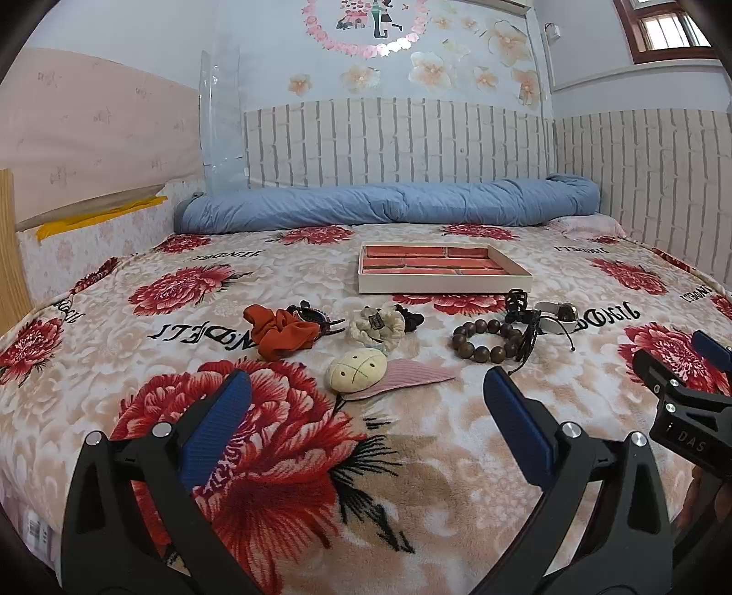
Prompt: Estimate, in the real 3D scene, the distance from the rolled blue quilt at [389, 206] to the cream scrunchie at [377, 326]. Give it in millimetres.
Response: 800 mm

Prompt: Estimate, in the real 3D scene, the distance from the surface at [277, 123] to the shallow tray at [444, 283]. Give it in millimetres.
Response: 1346 mm

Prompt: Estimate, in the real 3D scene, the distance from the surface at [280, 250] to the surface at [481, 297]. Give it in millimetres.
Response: 565 mm

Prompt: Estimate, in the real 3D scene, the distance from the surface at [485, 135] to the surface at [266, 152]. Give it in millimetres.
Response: 1220 mm

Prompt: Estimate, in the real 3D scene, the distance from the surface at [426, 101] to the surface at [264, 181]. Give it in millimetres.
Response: 985 mm

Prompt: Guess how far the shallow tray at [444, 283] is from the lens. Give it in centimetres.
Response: 47.8 cm

